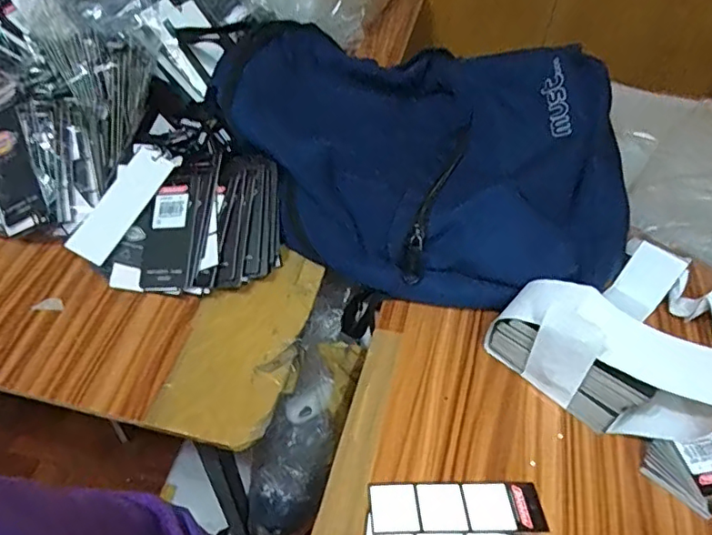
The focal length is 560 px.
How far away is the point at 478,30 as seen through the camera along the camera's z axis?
1.071 meters

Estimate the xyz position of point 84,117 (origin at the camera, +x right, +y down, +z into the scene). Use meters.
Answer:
(-0.269, -0.148, 0.549)

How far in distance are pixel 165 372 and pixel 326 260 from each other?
7.08 inches

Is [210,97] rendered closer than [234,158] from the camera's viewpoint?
No

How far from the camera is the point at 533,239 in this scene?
48.2 centimetres

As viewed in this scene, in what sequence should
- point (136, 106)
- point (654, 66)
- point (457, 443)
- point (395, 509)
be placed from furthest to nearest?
point (654, 66)
point (136, 106)
point (457, 443)
point (395, 509)

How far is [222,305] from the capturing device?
1.648ft

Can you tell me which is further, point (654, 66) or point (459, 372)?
point (654, 66)

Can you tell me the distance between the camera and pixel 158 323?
488 mm

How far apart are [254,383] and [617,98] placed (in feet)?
2.020

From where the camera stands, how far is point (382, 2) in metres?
0.950

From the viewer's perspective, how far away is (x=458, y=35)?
1087 mm

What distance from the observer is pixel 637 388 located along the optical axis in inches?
15.68

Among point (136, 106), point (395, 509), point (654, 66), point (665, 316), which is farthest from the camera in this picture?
point (654, 66)

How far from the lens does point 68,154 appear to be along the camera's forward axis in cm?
53.1

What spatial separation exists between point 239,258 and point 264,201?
0.061 m

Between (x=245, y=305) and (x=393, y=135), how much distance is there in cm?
23.6

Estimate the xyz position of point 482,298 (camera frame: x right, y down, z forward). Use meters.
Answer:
(0.112, 0.028, 0.500)

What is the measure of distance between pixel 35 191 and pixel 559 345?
483mm

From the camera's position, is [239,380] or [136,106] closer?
[239,380]

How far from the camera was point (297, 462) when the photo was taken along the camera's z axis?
0.585 meters

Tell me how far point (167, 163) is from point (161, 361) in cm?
19.9

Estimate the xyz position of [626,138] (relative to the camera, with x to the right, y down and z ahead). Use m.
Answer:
(0.341, -0.162, 0.722)
